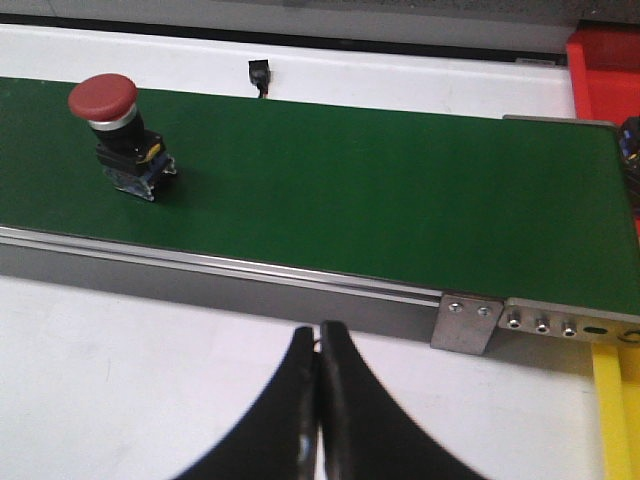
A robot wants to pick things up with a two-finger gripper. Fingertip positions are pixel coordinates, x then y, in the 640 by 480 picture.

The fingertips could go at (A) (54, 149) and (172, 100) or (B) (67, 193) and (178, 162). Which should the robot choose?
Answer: A

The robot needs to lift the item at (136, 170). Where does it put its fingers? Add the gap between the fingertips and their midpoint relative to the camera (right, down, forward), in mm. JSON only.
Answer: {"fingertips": [[96, 165], [140, 103]], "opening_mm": 54, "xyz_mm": [-118, -57, 296]}

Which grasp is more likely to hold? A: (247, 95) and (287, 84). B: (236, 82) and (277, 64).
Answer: B

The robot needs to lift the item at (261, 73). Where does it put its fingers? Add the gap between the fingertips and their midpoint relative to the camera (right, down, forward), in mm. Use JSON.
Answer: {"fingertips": [[240, 81], [280, 76]], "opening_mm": 42, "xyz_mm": [-58, -155, 511]}

